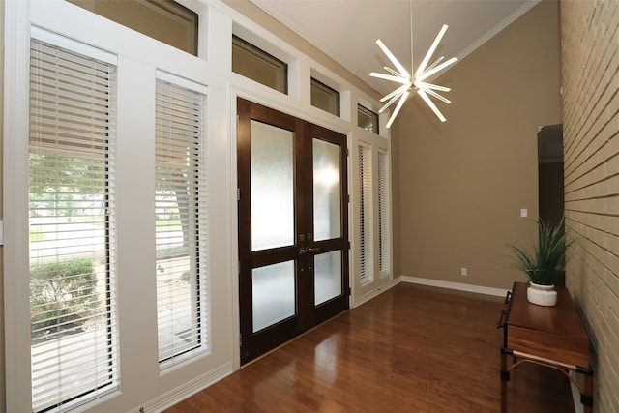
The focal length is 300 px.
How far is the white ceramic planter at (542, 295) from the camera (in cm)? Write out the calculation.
Opposite edges: (526, 294), (557, 294)
Actual size ≈ 20.9 cm
Apparent size = 557 − 526 = 31 px
Depth = focal length × actual size ÷ apparent size = 300 × 20.9 ÷ 31 = 202.3 cm
